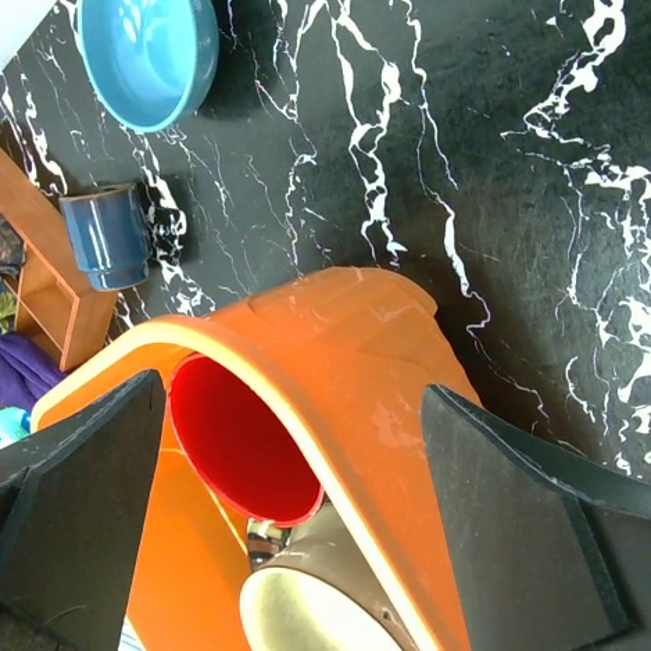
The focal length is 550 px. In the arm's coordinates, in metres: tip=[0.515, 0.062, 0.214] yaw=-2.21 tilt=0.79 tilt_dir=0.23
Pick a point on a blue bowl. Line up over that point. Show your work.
Blue bowl: pixel (146, 46)
Going straight down, the gripper lands at: (513, 245)
Offset right in the picture ≈ -0.267 m
Offset up in the picture ≈ 0.112 m
Picture right, in the arm's axes = (cos(yaw), sin(yaw)) = (cos(-2.21), sin(-2.21)) = (-0.597, -0.803)
Picture up, in the arm's axes = (-sin(yaw), cos(yaw)) = (0.803, -0.597)
Move = offset right × picture right + offset up × picture up = -0.267 × (-0.597, -0.803) + 0.112 × (0.803, -0.597) = (0.249, 0.148) m
Goal = tip + move = (0.515, 0.062) + (0.249, 0.148) = (0.764, 0.210) m
Distance to move = √(0.249² + 0.148²) = 0.290 m
Lined up before the move (within 0.02 m)? 0.290 ≥ 0.02, so no
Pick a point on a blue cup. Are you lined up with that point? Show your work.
Blue cup: pixel (107, 236)
Going straight down, the gripper lands at: (513, 245)
Offset right in the picture ≈ -0.300 m
Offset up in the picture ≈ -0.026 m
Picture right, in the arm's axes = (cos(yaw), sin(yaw)) = (cos(-2.21), sin(-2.21)) = (-0.597, -0.803)
Picture up, in the arm's axes = (-sin(yaw), cos(yaw)) = (0.803, -0.597)
Move = offset right × picture right + offset up × picture up = -0.300 × (-0.597, -0.803) + (-0.026) × (0.803, -0.597) = (0.158, 0.256) m
Goal = tip + move = (0.515, 0.062) + (0.158, 0.256) = (0.673, 0.318) m
Distance to move = √(0.158² + 0.256²) = 0.301 m
Lined up (within 0.02 m)? 0.301 ≥ 0.02, so no
